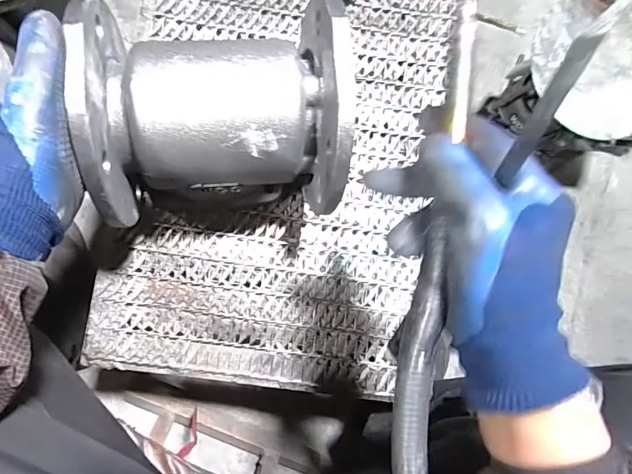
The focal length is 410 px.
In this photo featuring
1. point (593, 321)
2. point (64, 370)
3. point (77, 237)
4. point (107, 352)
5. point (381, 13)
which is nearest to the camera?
point (64, 370)

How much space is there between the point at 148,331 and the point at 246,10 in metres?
0.38

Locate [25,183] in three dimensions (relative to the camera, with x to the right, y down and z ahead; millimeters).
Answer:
(-174, -32, 228)

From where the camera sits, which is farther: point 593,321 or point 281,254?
point 593,321

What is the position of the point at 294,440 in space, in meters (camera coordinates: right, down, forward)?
(-0.037, 0.328, 0.637)

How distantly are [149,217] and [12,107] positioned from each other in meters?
0.22

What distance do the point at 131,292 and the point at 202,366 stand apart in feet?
0.37

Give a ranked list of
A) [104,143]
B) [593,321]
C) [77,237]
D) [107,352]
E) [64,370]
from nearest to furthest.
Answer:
[104,143] → [64,370] → [107,352] → [77,237] → [593,321]

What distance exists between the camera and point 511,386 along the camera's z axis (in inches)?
8.39

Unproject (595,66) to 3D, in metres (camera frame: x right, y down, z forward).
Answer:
(0.306, -0.187, 0.517)

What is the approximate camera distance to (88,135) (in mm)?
264

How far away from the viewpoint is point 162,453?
385mm

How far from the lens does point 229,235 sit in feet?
1.49

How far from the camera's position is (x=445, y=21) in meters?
0.52

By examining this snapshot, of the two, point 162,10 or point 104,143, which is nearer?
point 104,143

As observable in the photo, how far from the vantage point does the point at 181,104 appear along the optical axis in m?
0.30

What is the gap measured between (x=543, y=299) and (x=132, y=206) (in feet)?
1.05

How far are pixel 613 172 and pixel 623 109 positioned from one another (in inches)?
12.65

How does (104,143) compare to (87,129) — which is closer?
(87,129)

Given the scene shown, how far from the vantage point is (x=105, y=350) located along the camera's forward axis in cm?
41.1

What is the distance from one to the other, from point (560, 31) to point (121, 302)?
1.854 feet

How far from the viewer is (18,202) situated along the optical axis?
8.90 inches

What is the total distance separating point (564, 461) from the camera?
0.21 meters
